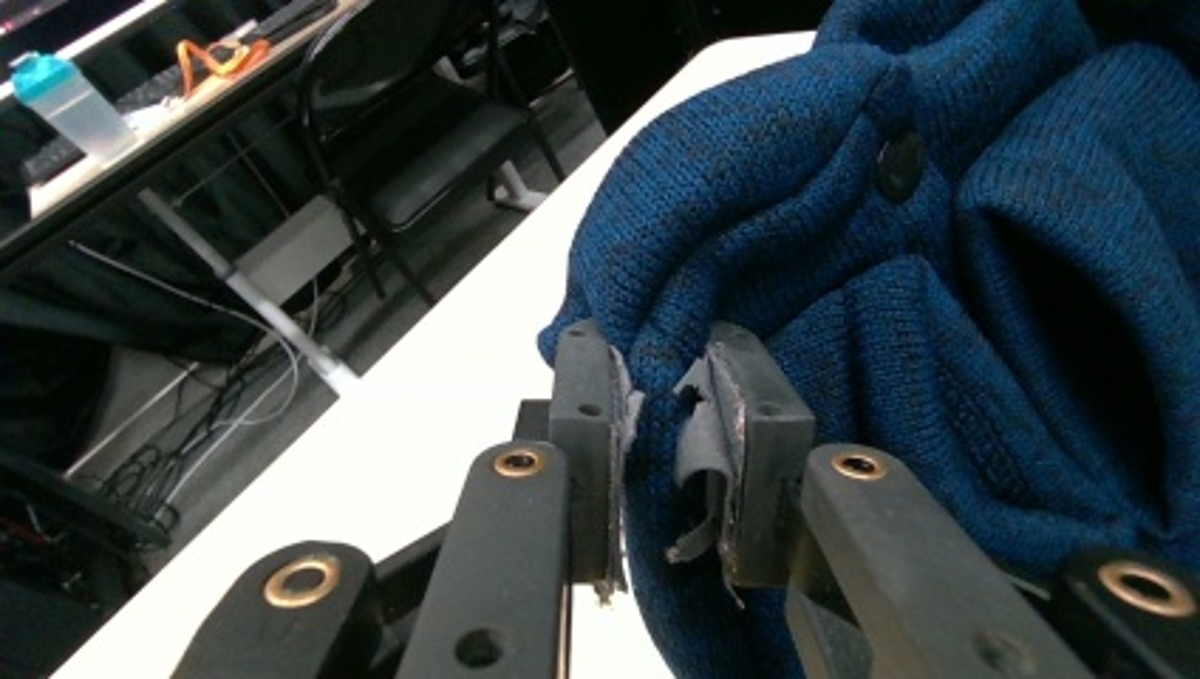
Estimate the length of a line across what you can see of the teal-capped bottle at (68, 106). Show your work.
Real span ≈ 8.4 cm
Edges: (53, 126), (89, 82)
Apparent span = √((89 − 53)² + (126 − 82)²) = 57 px
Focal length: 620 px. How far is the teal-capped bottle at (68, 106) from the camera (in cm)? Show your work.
Depth = focal length × real span / apparent span = 620 × 8.4 / 57 = 91.4 cm
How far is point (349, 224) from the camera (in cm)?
127.9
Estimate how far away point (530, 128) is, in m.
1.329
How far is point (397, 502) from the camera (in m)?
0.343
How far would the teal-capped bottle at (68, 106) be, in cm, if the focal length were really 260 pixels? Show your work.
Depth = focal length × real span / apparent span = 260 × 8.4 / 57 = 38.3 cm
